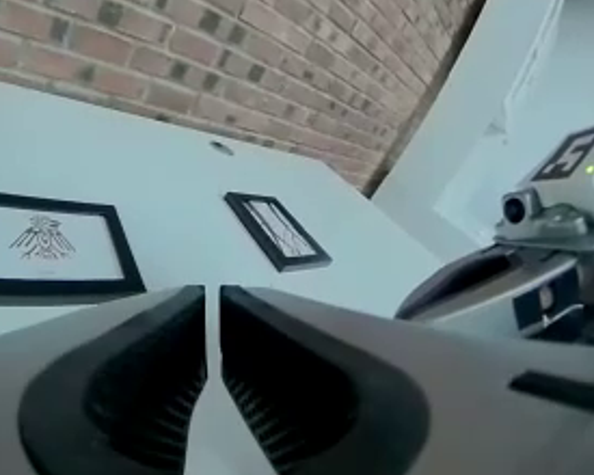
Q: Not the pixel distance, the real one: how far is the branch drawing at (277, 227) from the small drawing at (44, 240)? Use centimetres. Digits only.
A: 33
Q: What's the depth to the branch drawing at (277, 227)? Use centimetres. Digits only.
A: 51
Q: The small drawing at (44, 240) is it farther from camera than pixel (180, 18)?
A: Nope.
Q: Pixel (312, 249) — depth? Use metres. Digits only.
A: 0.51
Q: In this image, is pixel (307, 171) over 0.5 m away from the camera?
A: Yep.
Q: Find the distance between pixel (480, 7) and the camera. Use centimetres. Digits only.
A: 127
